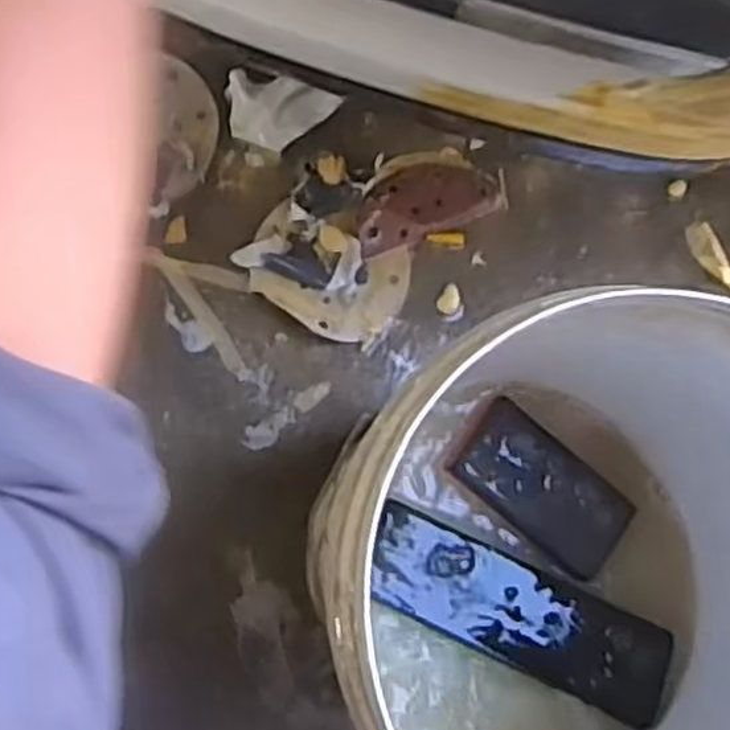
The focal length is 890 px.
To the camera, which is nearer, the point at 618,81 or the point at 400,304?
the point at 618,81

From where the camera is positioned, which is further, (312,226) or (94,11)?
(312,226)

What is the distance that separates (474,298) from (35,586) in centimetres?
66.3

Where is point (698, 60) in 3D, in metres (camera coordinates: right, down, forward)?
(0.163, -0.152, 0.468)

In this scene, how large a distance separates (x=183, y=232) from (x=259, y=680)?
1.308 feet

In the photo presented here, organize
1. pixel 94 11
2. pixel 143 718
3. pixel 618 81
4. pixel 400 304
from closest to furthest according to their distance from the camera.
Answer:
pixel 94 11
pixel 618 81
pixel 143 718
pixel 400 304

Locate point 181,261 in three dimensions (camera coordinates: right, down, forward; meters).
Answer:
(-0.169, -0.094, 0.793)

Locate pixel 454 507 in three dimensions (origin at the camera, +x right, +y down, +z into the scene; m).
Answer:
(0.062, 0.104, 0.667)

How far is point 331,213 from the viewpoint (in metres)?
0.822

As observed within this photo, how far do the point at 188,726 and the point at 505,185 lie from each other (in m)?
0.569

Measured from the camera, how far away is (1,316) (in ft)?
0.875

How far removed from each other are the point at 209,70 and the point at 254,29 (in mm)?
316

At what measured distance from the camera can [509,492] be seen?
0.672 m

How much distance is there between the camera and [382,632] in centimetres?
62.0

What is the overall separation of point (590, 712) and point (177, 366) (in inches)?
16.76

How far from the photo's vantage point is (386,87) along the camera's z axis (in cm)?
53.8

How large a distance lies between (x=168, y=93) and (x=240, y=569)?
43.7cm

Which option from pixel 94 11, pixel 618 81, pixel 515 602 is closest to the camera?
pixel 94 11

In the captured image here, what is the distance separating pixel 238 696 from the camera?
750 millimetres

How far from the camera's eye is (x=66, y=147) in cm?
27.0

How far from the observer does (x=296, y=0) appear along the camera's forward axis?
511mm

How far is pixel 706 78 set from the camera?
0.473 metres
